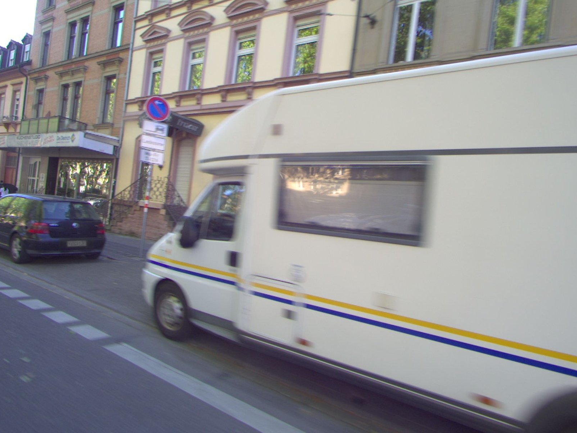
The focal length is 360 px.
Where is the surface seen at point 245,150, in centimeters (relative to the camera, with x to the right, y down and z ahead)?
(-42, -62, 349)

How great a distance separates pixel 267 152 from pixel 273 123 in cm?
27

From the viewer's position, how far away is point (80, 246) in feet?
25.0

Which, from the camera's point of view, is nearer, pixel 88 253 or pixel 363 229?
pixel 363 229

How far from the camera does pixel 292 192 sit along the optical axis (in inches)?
127

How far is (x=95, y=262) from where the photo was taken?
815 centimetres

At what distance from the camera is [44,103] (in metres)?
20.4

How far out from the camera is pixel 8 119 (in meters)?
22.8

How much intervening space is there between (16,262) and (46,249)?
73cm

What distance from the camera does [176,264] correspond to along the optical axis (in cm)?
419

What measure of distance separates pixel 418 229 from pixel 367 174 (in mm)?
593

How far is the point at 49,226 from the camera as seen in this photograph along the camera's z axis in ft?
23.6

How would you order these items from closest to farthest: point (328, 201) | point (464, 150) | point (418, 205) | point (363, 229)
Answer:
point (464, 150) < point (418, 205) < point (363, 229) < point (328, 201)

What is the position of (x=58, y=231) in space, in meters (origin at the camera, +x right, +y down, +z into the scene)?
(-4.76, 0.29, 7.30)

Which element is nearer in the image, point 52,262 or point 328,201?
point 328,201

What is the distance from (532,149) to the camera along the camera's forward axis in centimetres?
223

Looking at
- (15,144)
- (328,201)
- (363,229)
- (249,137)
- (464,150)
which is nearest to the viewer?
(464,150)

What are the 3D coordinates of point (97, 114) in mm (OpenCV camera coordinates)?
(-9194, -4720, 17199)

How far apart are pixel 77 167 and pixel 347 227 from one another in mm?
22922

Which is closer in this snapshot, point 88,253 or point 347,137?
point 347,137

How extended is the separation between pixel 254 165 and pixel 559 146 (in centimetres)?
231

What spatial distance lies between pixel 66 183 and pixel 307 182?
21554 millimetres

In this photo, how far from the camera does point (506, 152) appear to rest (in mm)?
2284
